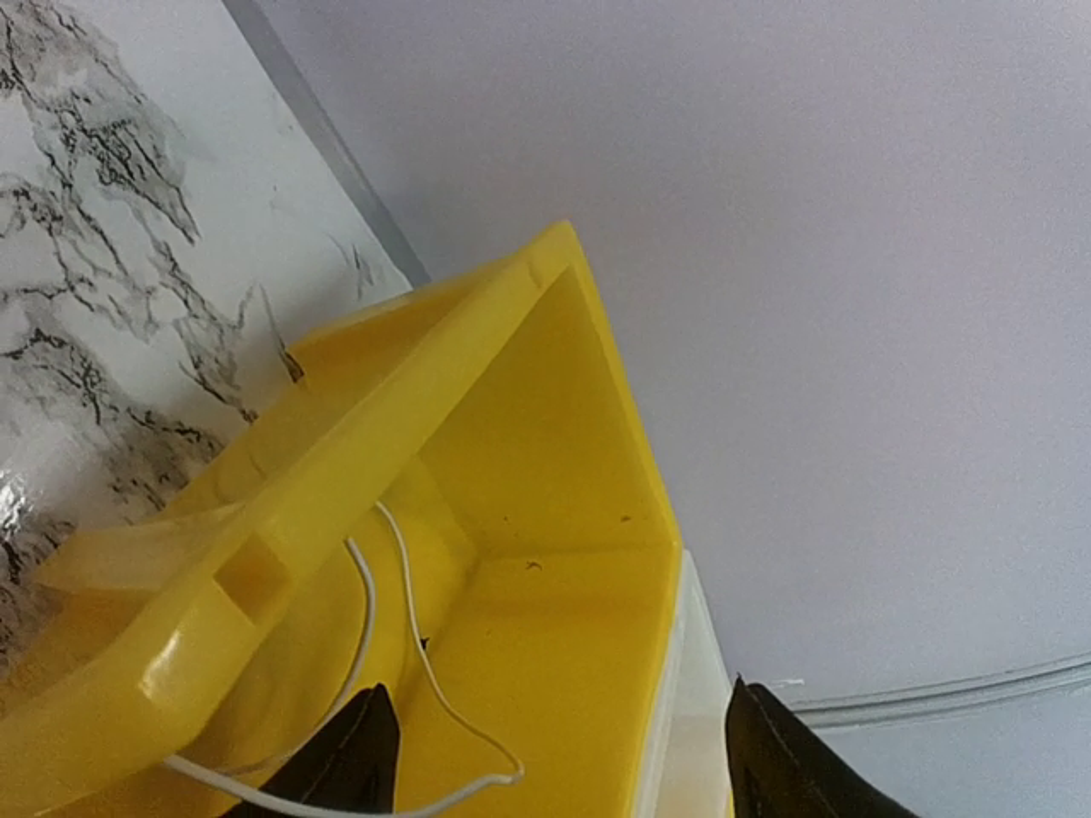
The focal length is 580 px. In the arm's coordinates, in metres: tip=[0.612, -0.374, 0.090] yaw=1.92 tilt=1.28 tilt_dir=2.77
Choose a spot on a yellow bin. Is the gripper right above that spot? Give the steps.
Yellow bin: at (524, 512)
Spot straight below the gripper: (283, 682)
Error right in the image ≈ 0.072 m
Error up in the image ≈ 0.058 m
Image right, in the arm's axes = (cos(yaw), sin(yaw)) = (cos(1.92), sin(1.92)) = (-0.342, 0.940)
Image up, in the arm's axes = (-sin(yaw), cos(yaw)) = (-0.940, -0.342)
Move = error right × image right + error up × image up = 0.072 × (-0.342, 0.940) + 0.058 × (-0.940, -0.342) = (-0.079, 0.048) m
New position = tip + move = (0.612, -0.374) + (-0.079, 0.048) = (0.533, -0.326) m
Distance to move = √((-0.079)² + 0.048²) = 0.092 m
Lined up (within 0.02 m)? 0.092 ≥ 0.02, so no
